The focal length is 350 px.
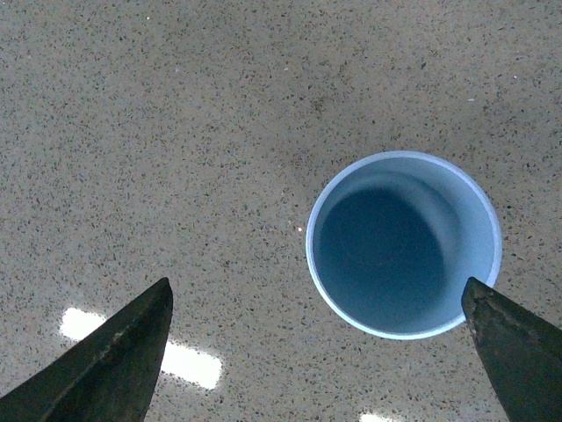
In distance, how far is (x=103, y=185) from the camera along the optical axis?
26.9cm

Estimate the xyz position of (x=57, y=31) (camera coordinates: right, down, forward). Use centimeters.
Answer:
(-17.9, -14.8, 27.8)

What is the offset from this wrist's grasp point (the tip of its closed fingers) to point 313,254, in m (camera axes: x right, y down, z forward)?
(0.005, -0.005, 0.047)

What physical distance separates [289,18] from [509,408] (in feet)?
0.855

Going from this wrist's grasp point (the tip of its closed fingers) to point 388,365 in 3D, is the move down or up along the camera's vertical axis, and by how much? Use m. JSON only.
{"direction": "down", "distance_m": 0.079}

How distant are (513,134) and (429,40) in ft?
0.282

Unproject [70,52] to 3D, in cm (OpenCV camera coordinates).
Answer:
(-16.7, -13.0, 27.7)

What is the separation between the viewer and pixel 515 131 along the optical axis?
232mm

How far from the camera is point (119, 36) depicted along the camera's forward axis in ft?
0.893

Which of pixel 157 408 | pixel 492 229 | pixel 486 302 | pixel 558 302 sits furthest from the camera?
pixel 157 408

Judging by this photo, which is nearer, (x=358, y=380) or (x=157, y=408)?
(x=358, y=380)

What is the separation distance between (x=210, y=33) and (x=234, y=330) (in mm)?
220

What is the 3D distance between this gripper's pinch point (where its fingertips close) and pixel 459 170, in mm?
82

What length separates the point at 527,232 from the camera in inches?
8.98

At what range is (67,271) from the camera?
27.1 cm

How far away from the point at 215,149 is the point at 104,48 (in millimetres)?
124

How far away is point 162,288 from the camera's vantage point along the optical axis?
0.304 feet

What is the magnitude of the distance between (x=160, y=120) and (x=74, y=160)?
77mm

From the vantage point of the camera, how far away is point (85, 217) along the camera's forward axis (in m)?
0.270

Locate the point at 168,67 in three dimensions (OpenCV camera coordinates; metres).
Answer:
(-0.086, -0.113, 0.266)

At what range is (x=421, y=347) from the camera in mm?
233

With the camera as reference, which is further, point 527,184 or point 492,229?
point 527,184

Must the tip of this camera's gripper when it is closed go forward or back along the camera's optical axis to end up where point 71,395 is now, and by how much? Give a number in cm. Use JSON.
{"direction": "back", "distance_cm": 4.2}

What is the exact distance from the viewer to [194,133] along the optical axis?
260mm

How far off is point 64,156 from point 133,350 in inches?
9.91

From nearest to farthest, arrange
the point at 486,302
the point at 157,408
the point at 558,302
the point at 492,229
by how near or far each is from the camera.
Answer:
1. the point at 486,302
2. the point at 492,229
3. the point at 558,302
4. the point at 157,408

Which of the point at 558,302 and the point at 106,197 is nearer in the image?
the point at 558,302
